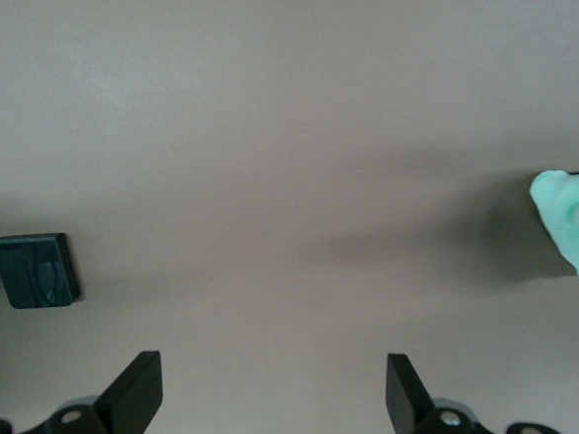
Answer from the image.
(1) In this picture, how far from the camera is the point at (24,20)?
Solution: Approx. 37.4 cm.
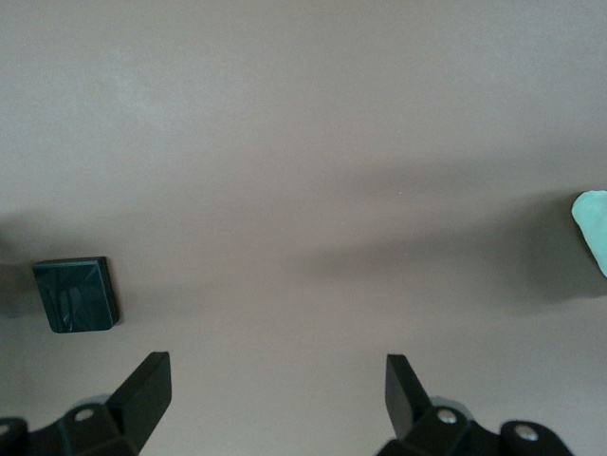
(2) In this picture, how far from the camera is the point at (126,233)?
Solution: Approx. 39.9 cm.
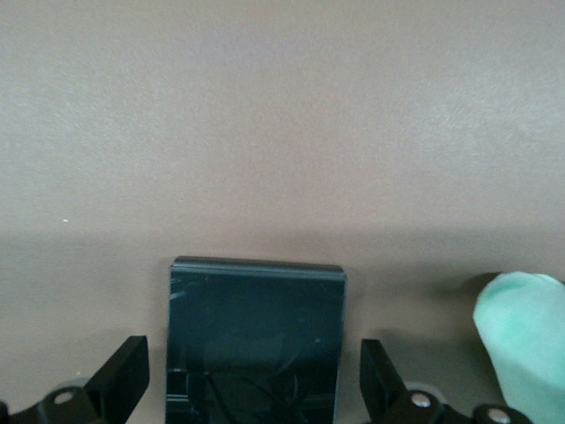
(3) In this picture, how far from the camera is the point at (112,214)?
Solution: Approx. 15.9 cm.
